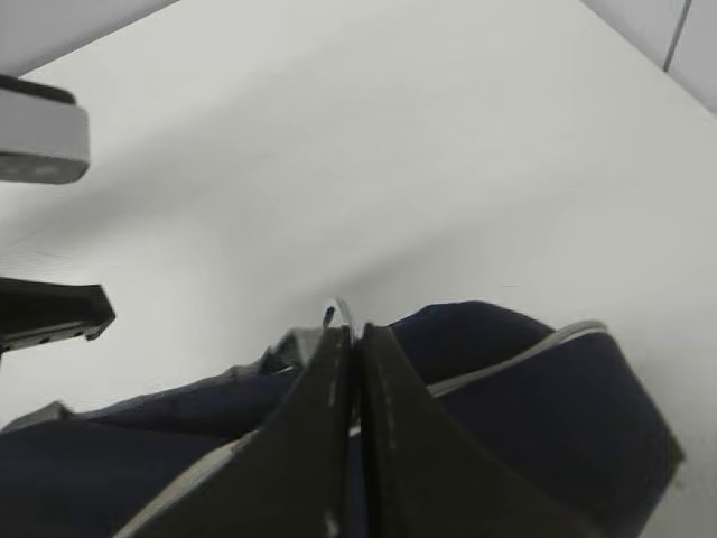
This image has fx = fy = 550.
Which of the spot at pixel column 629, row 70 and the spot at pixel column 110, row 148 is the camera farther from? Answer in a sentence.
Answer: When the spot at pixel column 629, row 70 and the spot at pixel column 110, row 148 are compared by camera distance, the farther is the spot at pixel column 110, row 148.
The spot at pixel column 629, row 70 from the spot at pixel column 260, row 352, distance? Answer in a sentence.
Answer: The straight-line distance between the spot at pixel column 629, row 70 and the spot at pixel column 260, row 352 is 0.386 metres.
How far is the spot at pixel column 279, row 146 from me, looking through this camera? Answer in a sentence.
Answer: The depth at the spot at pixel column 279, row 146 is 0.518 metres.
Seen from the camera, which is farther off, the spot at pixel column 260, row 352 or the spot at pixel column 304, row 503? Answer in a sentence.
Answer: Comparing the spot at pixel column 260, row 352 with the spot at pixel column 304, row 503, the object at greater depth is the spot at pixel column 260, row 352.
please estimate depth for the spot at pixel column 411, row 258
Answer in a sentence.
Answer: The depth at the spot at pixel column 411, row 258 is 0.424 metres.
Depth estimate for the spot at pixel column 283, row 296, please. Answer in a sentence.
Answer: The picture puts the spot at pixel column 283, row 296 at a depth of 0.431 metres.
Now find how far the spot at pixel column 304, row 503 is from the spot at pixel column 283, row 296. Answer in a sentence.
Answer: The spot at pixel column 304, row 503 lies at a distance from the spot at pixel column 283, row 296 of about 0.374 metres.
